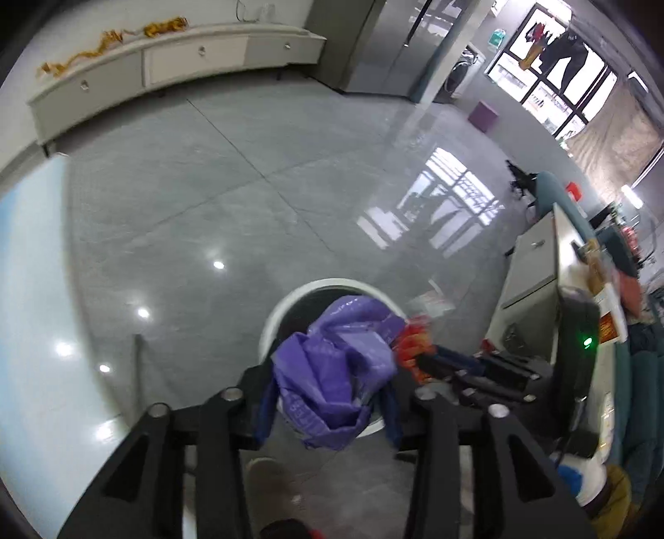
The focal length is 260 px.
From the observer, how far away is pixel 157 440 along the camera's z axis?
48 millimetres

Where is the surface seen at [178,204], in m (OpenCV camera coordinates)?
(-0.472, -0.235, 0.679)

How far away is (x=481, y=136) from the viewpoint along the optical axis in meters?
2.23

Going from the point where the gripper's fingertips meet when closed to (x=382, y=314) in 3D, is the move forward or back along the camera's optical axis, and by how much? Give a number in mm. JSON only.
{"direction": "back", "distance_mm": 18}

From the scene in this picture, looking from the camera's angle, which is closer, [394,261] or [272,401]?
[272,401]

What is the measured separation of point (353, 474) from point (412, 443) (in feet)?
1.97

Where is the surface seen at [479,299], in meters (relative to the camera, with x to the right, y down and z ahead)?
(0.600, 0.082, 0.885)

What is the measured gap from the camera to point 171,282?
1.873ft

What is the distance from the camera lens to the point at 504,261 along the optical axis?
3.570 ft

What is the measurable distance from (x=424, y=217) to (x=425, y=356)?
920mm

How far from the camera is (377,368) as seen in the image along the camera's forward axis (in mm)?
82

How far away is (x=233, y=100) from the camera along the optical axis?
3.423 feet

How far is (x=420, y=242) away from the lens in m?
0.91

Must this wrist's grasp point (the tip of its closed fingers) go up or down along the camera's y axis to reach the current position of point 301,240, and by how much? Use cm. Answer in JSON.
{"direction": "up", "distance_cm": 15.1}

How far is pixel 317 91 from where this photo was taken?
1.35m

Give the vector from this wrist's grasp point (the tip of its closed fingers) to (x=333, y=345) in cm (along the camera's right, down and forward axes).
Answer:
(0.2, -1.0, -3.9)

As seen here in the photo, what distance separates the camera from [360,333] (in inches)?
3.83

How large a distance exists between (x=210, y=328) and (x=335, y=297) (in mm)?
329

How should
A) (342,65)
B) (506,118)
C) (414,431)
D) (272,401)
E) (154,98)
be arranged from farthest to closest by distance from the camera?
1. (506,118)
2. (342,65)
3. (154,98)
4. (272,401)
5. (414,431)

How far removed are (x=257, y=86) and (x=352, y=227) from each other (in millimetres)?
1184

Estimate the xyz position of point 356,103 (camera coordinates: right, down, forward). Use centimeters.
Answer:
(18.9, -117.6, 140.8)

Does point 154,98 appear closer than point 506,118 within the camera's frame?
Yes

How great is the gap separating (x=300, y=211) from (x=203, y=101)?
93.4 cm

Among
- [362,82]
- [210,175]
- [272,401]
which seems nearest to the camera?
[272,401]

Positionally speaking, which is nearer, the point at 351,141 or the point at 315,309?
the point at 315,309

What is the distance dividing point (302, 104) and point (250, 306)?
3.963 ft

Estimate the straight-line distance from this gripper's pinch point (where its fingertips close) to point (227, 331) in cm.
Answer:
50.5
